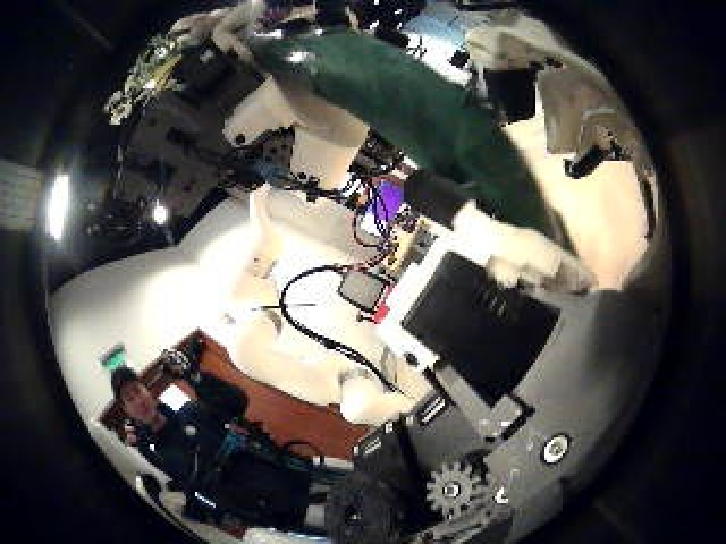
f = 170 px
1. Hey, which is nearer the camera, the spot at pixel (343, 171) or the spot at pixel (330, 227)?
The spot at pixel (343, 171).
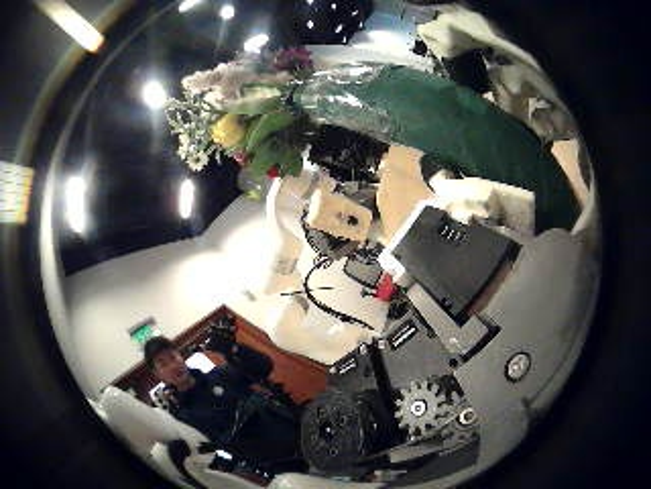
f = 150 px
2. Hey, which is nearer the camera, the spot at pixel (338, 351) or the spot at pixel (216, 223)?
The spot at pixel (338, 351).
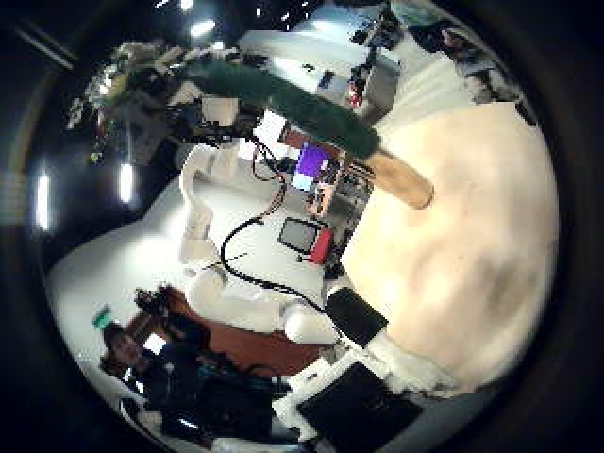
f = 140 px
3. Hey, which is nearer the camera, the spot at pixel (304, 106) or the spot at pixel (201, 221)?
The spot at pixel (304, 106).
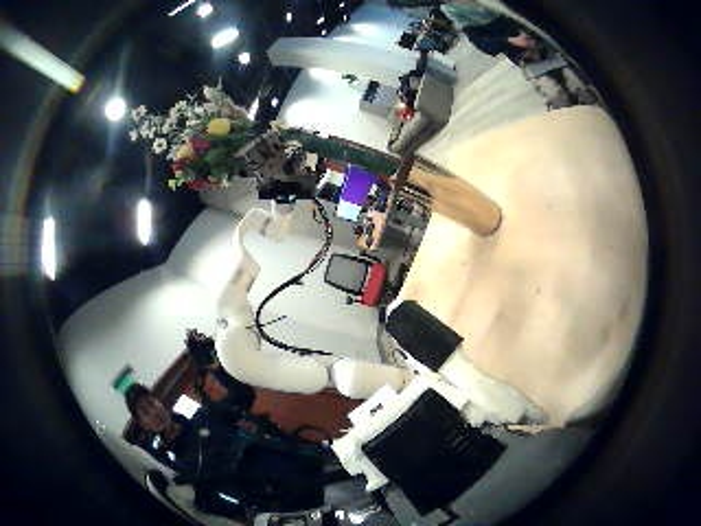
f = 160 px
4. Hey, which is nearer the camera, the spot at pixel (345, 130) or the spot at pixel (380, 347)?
The spot at pixel (380, 347).
